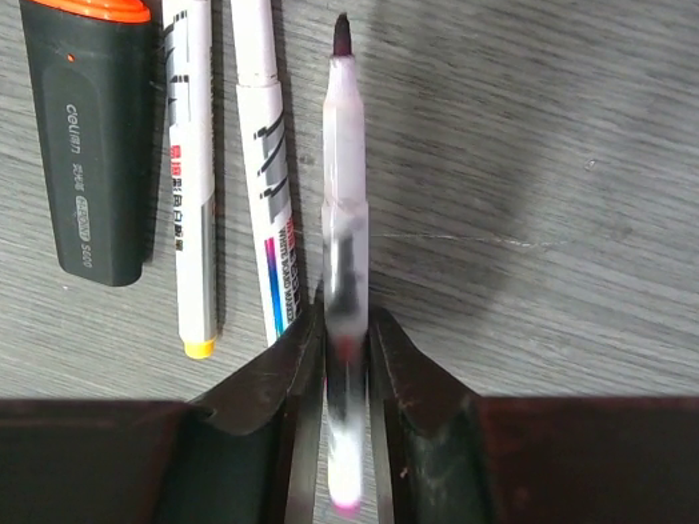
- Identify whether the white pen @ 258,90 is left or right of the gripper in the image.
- Left for the white pen @ 258,90.
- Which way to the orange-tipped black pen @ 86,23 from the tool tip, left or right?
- Left!
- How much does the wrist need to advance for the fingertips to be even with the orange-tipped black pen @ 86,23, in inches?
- Roughly 0.9 inches.
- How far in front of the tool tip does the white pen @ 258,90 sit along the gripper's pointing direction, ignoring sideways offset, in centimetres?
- 1.8 centimetres in the pointing direction.
